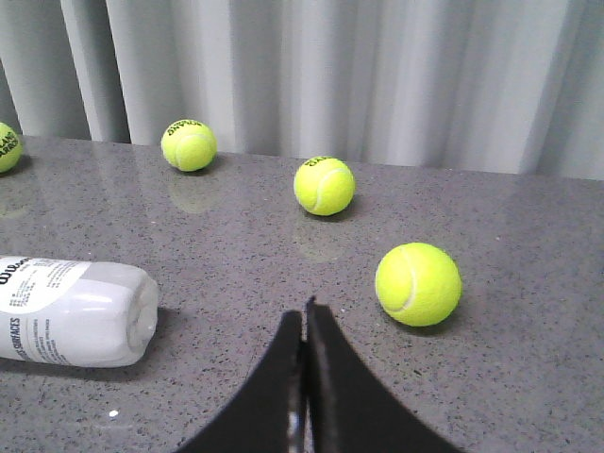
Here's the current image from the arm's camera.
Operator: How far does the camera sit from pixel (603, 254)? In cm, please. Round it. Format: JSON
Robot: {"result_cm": 47}
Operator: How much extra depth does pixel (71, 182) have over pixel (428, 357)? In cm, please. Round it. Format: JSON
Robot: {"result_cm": 23}
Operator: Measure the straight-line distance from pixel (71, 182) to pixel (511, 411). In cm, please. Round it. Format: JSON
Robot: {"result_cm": 53}
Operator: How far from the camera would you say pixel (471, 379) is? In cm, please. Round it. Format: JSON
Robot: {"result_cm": 34}
